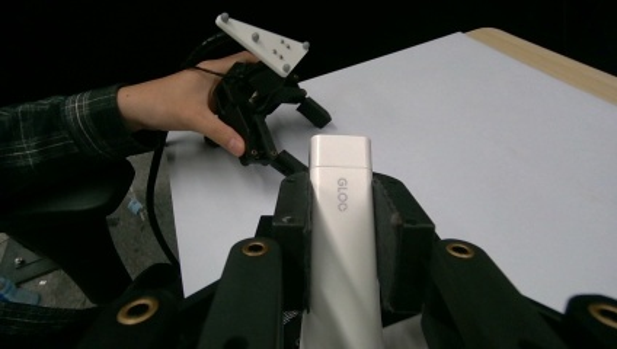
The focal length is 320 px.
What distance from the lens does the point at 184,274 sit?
278 mm

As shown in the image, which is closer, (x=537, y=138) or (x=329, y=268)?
(x=329, y=268)

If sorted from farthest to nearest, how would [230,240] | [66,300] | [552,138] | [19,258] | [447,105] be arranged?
[19,258], [66,300], [447,105], [552,138], [230,240]

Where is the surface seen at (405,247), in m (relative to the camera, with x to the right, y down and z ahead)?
(0.023, 0.017, 0.073)

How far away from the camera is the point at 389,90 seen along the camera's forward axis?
0.437 metres

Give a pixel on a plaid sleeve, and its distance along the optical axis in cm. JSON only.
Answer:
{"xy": [57, 124], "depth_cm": 30.3}

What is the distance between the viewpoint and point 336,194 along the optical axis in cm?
10.2

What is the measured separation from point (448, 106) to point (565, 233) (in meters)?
0.194

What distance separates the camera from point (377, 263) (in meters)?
0.091

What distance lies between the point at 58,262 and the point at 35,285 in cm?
90.3

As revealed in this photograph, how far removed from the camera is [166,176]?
1.306 metres

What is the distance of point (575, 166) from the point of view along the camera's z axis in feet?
1.013

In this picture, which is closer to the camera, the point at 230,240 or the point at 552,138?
the point at 230,240

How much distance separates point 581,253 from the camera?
24.8 centimetres

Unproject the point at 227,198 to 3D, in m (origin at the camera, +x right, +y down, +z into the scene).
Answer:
(-0.085, 0.026, 0.336)

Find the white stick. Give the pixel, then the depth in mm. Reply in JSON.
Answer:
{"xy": [339, 218], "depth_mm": 95}

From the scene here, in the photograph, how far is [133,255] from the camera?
3.550 ft

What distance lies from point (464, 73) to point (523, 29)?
1333 mm

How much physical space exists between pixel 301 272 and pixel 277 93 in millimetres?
297
